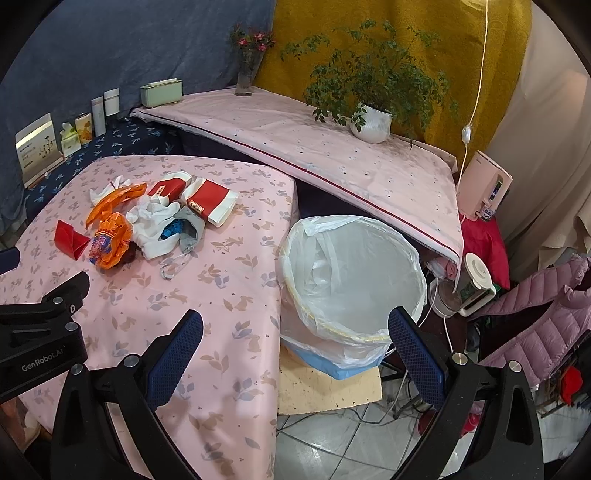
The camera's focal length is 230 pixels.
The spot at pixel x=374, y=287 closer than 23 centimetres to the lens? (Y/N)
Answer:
N.
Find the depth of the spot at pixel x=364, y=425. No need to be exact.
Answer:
75 centimetres.
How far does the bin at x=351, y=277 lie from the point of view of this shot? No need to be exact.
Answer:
51 centimetres.
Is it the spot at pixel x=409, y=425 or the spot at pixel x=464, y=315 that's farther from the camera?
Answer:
The spot at pixel x=409, y=425.
